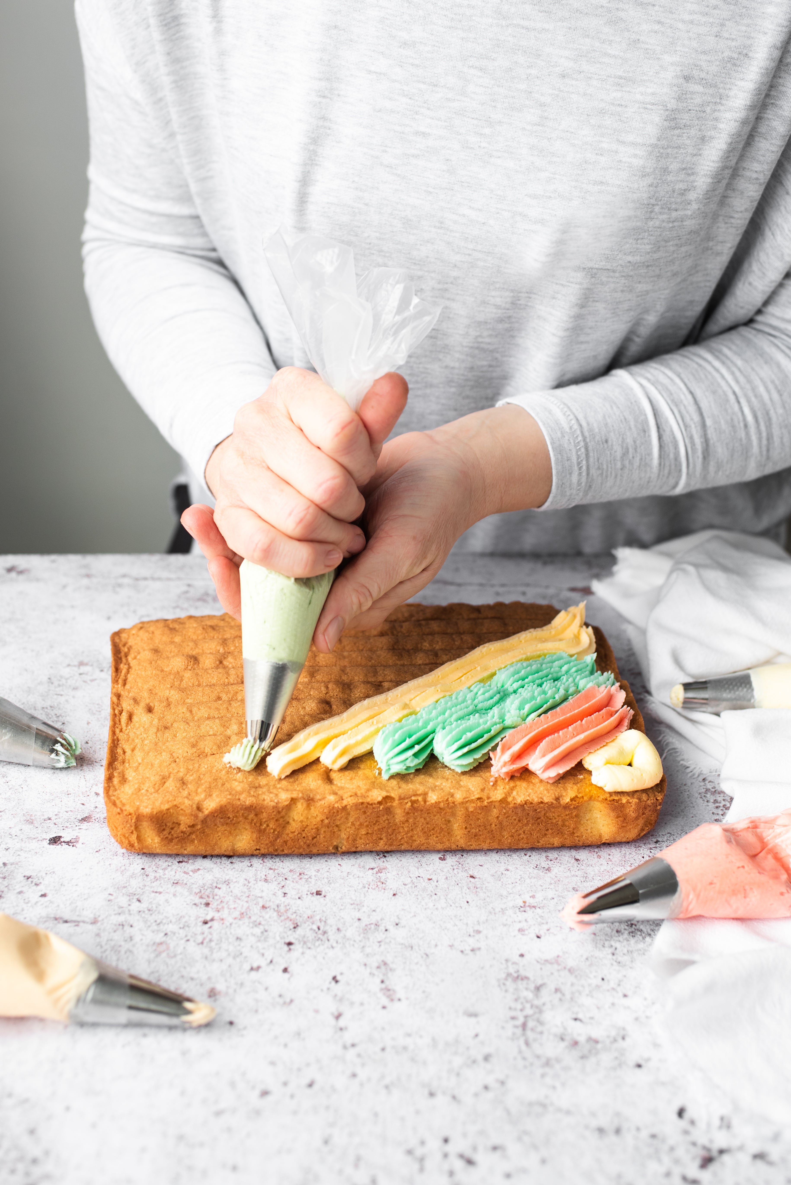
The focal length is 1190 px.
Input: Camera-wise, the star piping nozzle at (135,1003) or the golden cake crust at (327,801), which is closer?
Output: That's the star piping nozzle.
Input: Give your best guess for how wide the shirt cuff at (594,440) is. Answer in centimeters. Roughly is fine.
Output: The shirt cuff at (594,440): about 8 cm.
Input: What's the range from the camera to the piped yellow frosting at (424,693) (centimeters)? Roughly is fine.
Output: 69 cm, roughly.
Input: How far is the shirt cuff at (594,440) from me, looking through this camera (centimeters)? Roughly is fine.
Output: Depth: 75 cm.
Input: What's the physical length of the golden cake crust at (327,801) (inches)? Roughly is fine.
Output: 12 in end to end.
